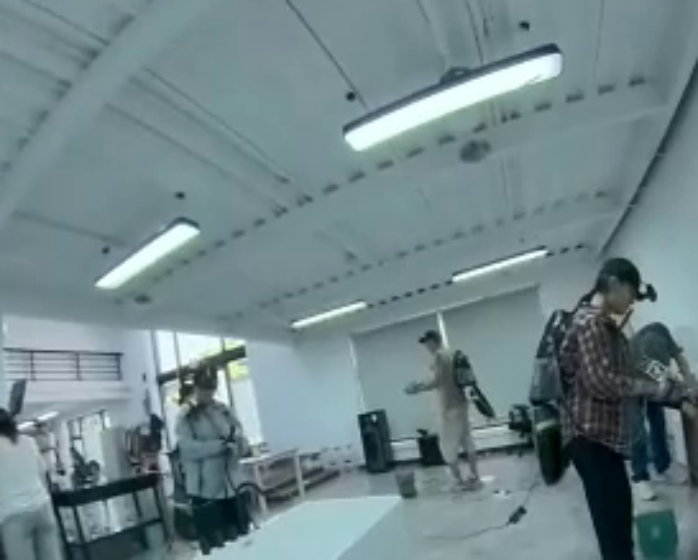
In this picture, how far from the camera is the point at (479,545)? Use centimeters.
roughly 229.2 cm
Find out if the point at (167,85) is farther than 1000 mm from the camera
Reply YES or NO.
YES
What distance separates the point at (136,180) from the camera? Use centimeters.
roughly 249.8 cm
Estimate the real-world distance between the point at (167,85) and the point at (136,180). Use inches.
roughly 32.8 in
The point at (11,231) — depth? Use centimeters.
roughly 244.9 cm
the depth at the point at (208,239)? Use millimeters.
roughly 3491 mm
